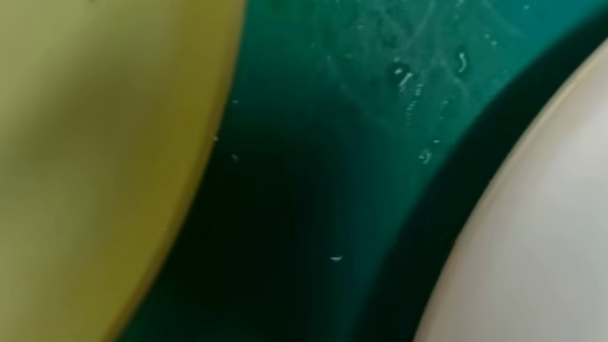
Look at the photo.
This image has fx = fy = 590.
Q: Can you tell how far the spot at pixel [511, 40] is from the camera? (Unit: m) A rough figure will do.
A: Roughly 0.09m from the viewpoint.
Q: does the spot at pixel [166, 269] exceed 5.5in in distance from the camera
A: Nope.
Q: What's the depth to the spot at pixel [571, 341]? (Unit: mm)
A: It's about 93mm away.
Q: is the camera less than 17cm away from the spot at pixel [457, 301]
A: Yep.
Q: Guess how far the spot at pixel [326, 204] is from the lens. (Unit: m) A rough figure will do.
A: Its depth is about 0.09m.
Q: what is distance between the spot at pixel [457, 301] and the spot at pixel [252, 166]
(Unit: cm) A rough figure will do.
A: Roughly 4cm.
